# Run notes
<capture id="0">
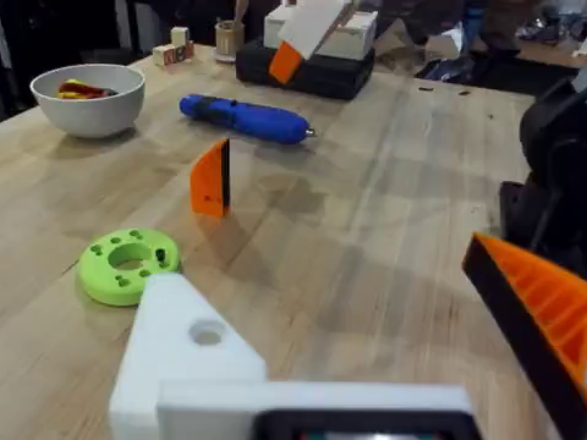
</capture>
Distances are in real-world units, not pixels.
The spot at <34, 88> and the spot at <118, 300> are 15 inches apart.
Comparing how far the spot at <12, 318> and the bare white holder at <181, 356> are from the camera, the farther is the spot at <12, 318>.
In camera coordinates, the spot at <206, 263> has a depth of 17 inches.
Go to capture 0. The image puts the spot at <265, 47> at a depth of 33 inches.
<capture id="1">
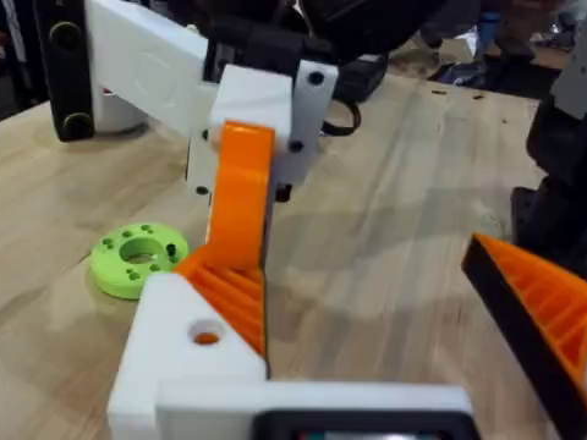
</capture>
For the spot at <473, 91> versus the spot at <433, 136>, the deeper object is the spot at <473, 91>.
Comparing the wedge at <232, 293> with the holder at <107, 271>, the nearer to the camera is the wedge.
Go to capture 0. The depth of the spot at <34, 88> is 22 inches.
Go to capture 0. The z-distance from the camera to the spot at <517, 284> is 7 inches.
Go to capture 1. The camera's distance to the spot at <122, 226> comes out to 17 inches.
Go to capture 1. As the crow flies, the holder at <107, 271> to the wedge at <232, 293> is 11 inches.
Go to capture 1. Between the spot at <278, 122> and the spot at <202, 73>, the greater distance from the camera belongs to the spot at <202, 73>.
